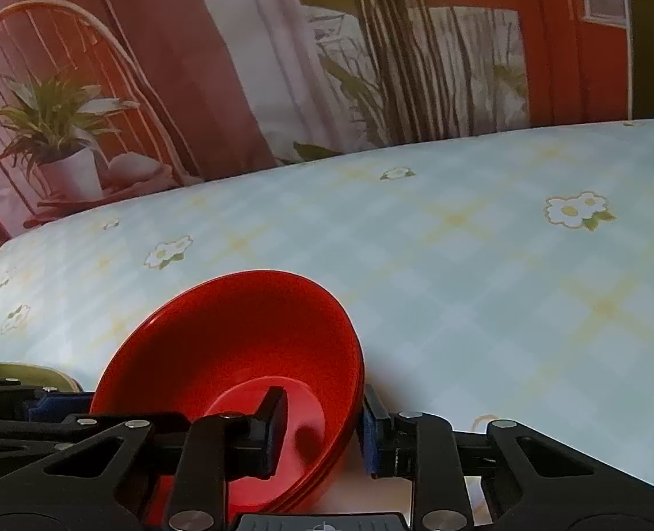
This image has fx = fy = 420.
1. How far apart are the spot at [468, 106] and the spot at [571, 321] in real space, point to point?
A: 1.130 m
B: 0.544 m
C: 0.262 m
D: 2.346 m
C
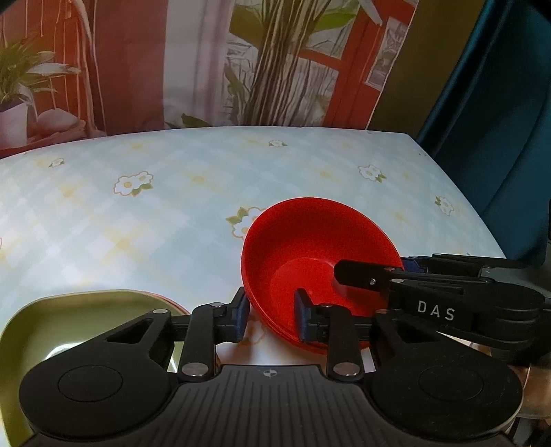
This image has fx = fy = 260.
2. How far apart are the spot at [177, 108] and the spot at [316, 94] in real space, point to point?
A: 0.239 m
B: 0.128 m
A
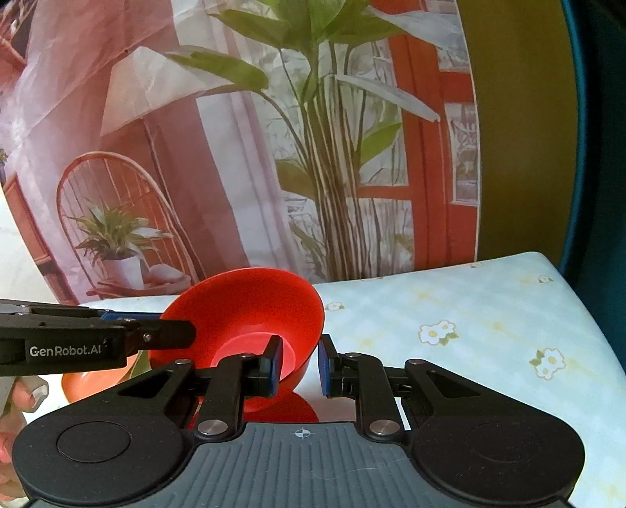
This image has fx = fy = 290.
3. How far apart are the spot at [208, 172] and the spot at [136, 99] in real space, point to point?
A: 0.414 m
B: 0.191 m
B
